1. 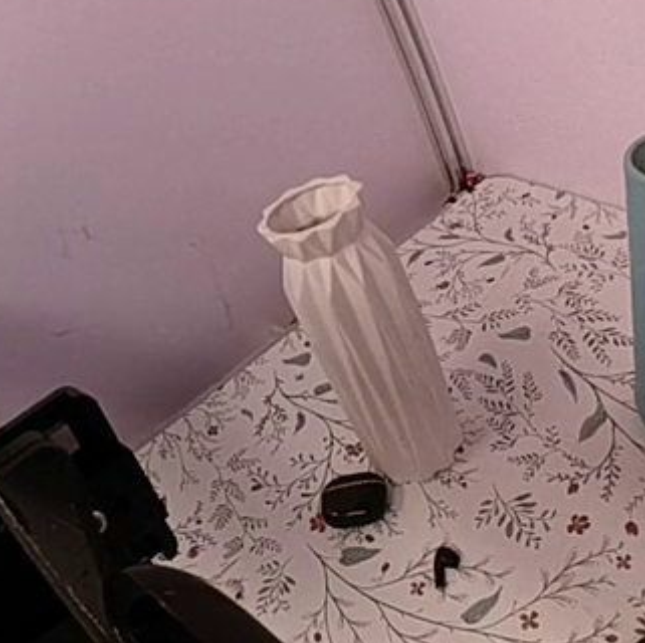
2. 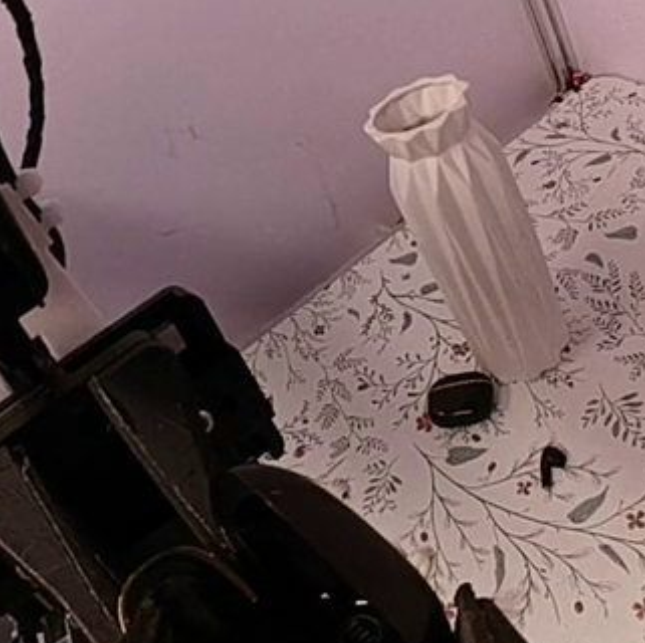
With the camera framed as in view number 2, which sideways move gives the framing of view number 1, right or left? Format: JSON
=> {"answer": "right"}
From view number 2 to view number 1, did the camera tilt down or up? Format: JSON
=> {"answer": "up"}
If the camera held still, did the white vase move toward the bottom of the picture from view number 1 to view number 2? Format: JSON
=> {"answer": "no"}
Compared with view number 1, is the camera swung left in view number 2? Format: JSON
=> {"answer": "yes"}
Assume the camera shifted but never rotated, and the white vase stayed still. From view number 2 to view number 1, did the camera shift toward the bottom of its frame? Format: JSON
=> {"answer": "no"}
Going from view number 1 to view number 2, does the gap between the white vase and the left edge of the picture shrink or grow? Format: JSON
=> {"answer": "grow"}
